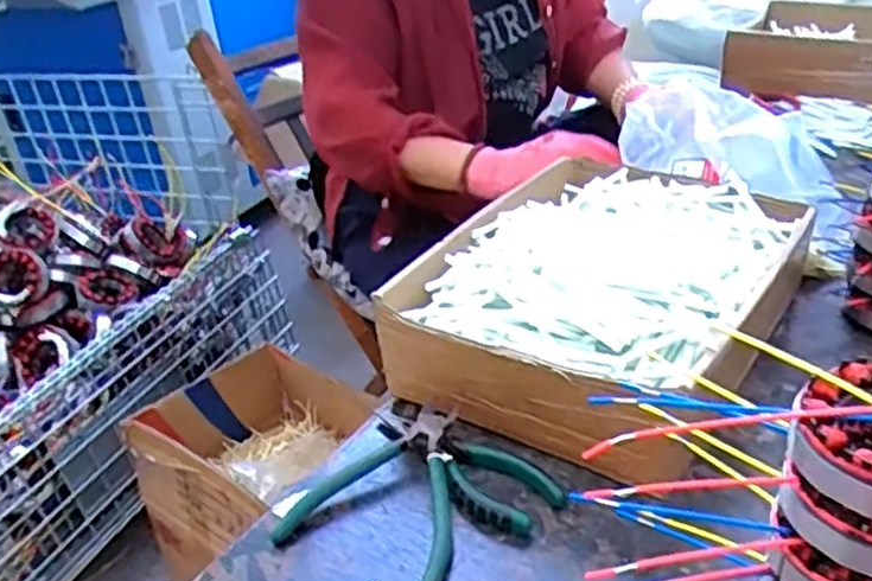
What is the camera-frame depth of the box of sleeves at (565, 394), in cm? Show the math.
Opposite edges: (415, 261), (742, 383)
True size parallel to the image plane ≈ 28.1 cm
Size in the image = √((742 - 415)² + (383 - 261)²) = 349 px
Focal length ≈ 810 px
Depth = focal length · true size / size in the image = 810 · 28.1 / 349 = 65.2 cm
